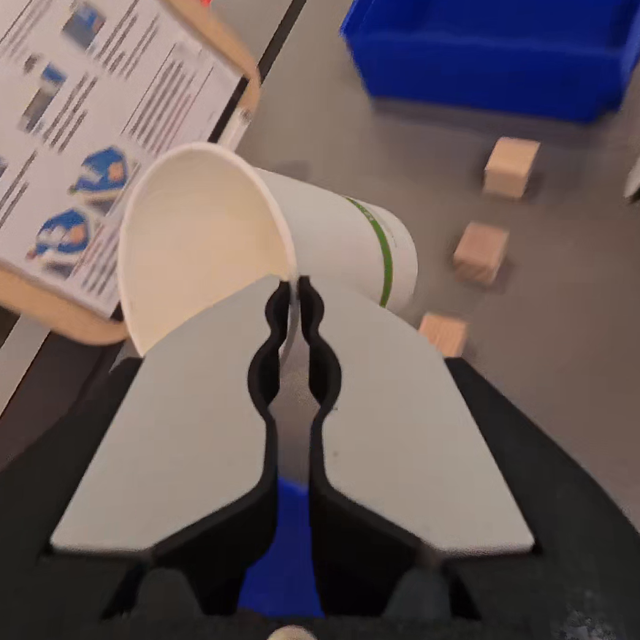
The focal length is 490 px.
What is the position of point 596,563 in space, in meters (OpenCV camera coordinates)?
(0.034, 0.030, 0.063)

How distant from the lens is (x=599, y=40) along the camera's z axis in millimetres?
576

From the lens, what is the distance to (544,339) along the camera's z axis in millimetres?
468

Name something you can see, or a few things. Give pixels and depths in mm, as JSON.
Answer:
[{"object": "white paper cup", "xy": [252, 236], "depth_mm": 168}, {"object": "blue bin", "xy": [507, 7], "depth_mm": 628}, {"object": "grey table", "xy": [603, 396], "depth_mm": 438}]

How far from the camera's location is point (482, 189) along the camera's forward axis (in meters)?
0.540

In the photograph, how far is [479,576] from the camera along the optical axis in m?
0.061

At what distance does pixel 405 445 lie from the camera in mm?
78

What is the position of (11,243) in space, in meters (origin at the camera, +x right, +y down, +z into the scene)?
(-0.245, -0.061, 0.380)

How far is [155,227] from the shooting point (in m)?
0.169

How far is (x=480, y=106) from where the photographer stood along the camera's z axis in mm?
574

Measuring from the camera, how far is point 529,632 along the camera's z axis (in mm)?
56
